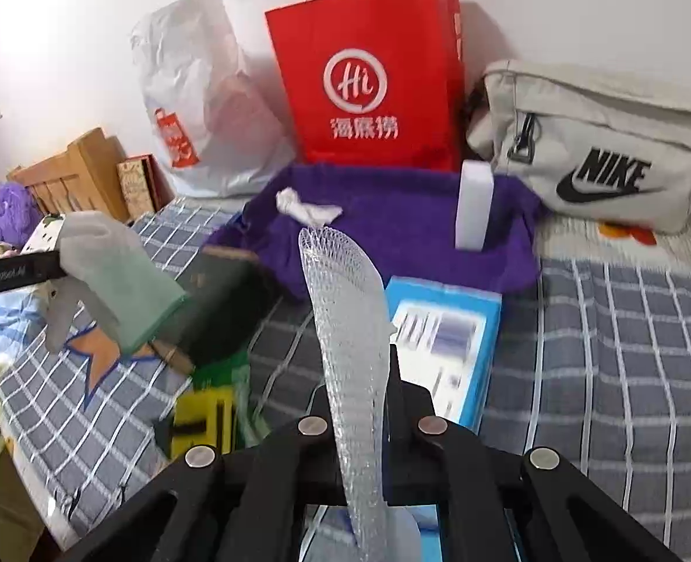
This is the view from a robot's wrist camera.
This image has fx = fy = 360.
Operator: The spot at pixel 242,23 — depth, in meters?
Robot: 0.492 meters
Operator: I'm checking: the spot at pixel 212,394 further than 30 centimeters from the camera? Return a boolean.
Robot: False
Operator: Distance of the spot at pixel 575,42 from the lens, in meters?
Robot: 0.332 meters
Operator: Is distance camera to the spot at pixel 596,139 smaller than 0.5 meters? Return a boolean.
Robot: True
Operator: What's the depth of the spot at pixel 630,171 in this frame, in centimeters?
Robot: 29.6 centimeters
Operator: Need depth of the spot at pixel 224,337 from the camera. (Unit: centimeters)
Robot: 30.8 centimeters
